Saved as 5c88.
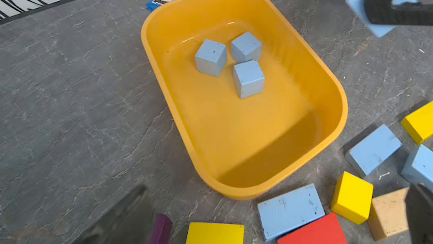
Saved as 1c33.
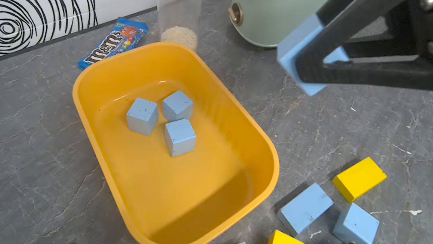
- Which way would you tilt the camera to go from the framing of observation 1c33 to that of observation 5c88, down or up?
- Down
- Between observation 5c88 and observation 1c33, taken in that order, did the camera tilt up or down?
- Up
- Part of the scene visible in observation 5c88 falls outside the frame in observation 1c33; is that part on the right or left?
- Left
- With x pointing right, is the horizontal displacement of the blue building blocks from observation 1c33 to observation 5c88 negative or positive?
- Positive
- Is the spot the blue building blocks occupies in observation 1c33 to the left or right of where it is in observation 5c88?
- Left
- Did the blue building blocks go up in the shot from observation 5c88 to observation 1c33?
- No
